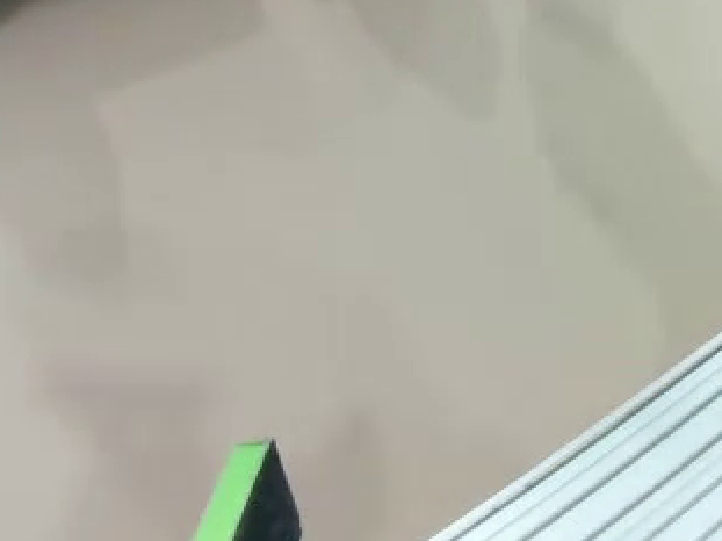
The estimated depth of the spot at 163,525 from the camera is 411 mm.
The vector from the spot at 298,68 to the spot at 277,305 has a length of 129 mm.
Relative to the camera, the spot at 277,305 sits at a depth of 436 mm.
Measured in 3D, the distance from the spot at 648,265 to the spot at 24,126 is 362 mm.
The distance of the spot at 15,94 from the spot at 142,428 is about 187 mm.
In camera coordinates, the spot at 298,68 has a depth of 454 mm.
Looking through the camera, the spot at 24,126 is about 422 mm away.
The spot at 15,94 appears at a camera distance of 423 mm.
